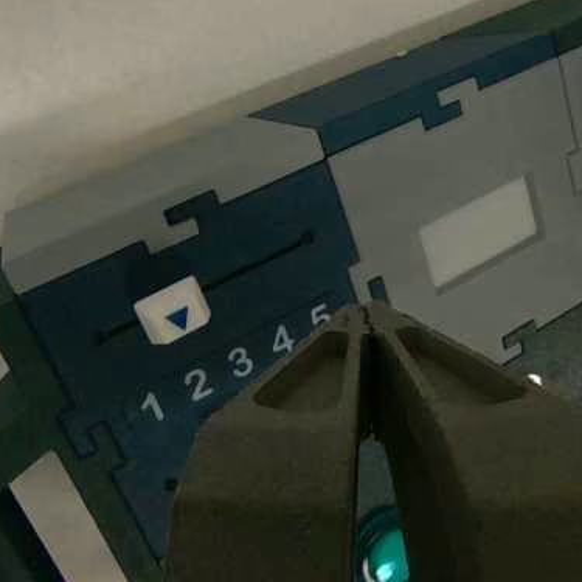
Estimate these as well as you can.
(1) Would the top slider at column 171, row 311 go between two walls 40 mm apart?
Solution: Yes.
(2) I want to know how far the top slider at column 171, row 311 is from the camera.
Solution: Approximately 19.9 cm.
